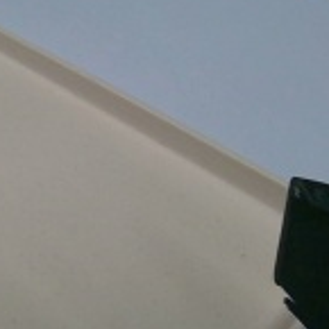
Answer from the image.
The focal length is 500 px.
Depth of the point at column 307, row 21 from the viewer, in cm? Somewhere near 37.0 cm.
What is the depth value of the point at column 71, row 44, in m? Looks like 0.324 m.
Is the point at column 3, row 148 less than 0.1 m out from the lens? no
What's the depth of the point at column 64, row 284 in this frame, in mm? Maybe 185 mm.
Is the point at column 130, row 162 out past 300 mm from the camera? no
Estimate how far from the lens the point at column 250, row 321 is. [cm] About 18.7 cm.
